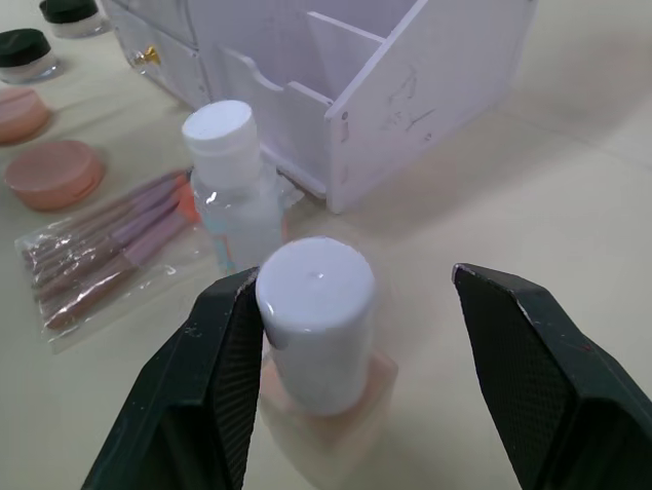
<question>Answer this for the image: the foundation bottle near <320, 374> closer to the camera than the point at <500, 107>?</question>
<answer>Yep</answer>
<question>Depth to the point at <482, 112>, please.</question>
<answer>Seen from the camera, the point at <482, 112> lies at a depth of 29.4 centimetres.</answer>
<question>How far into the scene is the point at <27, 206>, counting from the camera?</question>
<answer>The scene depth at the point at <27, 206> is 24.8 centimetres.</answer>
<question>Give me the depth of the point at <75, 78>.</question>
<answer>The point at <75, 78> appears at a camera distance of 35.3 centimetres.</answer>
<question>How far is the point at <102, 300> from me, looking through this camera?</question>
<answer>Along the camera's viewing axis, the point at <102, 300> is 20.2 centimetres out.</answer>
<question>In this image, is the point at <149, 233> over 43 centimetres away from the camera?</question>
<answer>Nope</answer>
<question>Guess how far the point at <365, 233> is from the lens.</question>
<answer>The distance from the camera to the point at <365, 233> comes out to 22.3 centimetres.</answer>
